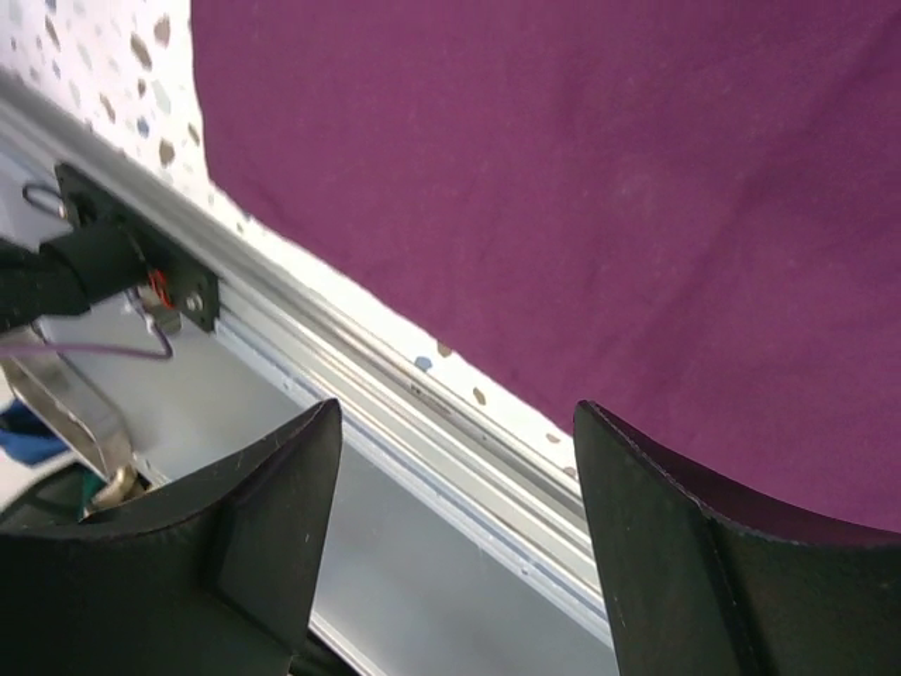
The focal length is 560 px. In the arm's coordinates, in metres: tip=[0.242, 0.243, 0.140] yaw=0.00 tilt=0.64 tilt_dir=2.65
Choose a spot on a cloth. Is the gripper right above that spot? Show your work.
Cloth: pixel (634, 203)
Where the gripper would land: (620, 250)
Error right in the image ≈ 0.003 m
Error up in the image ≈ 0.022 m
Image right, in the arm's axes = (cos(yaw), sin(yaw)) = (cos(0.00), sin(0.00)) = (1.000, 0.000)
Image up, in the arm's axes = (-sin(yaw), cos(yaw)) = (0.000, 1.000)
Move = error right · image right + error up · image up = 0.003 · (1.000, 0.000) + 0.022 · (0.000, 1.000) = (0.003, 0.022) m
Target = tip + move = (0.242, 0.243) + (0.003, 0.022) = (0.245, 0.265) m
Length of the move = √(0.003² + 0.022²) = 0.022 m
Lined up (within 0.02 m)? 0.022 ≥ 0.02, so no
